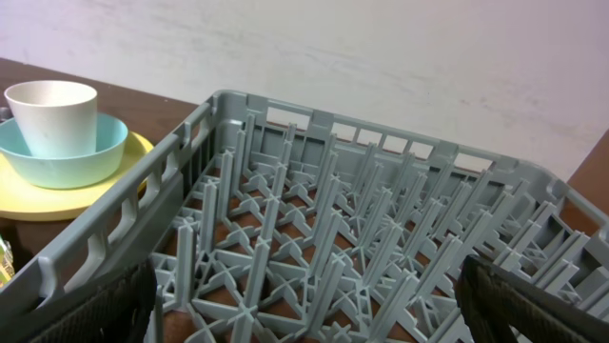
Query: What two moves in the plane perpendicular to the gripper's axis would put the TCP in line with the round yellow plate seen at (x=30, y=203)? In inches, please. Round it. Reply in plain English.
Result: To center the round yellow plate seen at (x=30, y=203) on the tool axis, the gripper moves 10 in left and 3 in down.
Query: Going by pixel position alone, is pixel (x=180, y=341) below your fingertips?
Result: Yes.
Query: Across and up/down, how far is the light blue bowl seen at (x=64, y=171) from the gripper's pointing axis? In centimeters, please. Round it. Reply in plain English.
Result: The in-plane displacement from the gripper axis to the light blue bowl seen at (x=64, y=171) amounts to 24 cm left and 6 cm down.
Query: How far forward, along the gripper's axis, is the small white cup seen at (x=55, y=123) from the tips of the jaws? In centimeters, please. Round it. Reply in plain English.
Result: The gripper's remaining advance to be level with the small white cup seen at (x=55, y=123) is 22 cm.
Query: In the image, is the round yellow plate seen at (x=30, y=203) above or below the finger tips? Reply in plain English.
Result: The round yellow plate seen at (x=30, y=203) appears above the finger tips in the image.
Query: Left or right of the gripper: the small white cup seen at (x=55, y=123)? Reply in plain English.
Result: Measured against the claw, the small white cup seen at (x=55, y=123) lies left.
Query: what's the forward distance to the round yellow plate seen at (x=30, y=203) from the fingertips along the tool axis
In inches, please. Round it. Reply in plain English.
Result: The approach depth from the fingertips to the round yellow plate seen at (x=30, y=203) is about 7 in.
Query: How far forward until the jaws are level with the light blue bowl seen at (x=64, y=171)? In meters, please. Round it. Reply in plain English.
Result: Along where the gripper points, the separation between its tips and the light blue bowl seen at (x=64, y=171) is 0.20 m.
